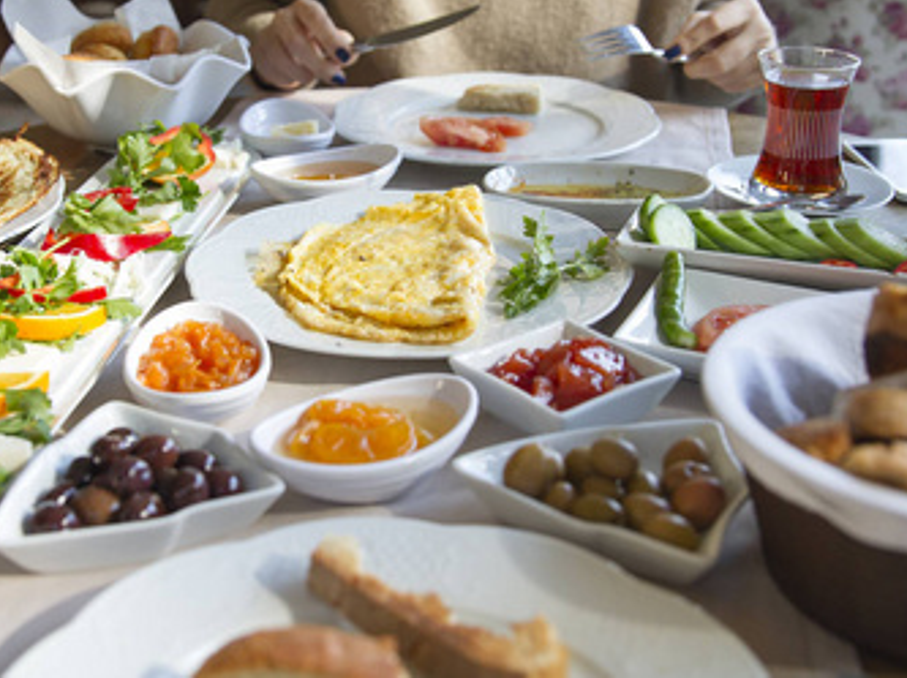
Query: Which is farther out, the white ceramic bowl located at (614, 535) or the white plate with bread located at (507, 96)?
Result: The white plate with bread
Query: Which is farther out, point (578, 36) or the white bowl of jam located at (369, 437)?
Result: Point (578, 36)
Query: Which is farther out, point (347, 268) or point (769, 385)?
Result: Point (347, 268)
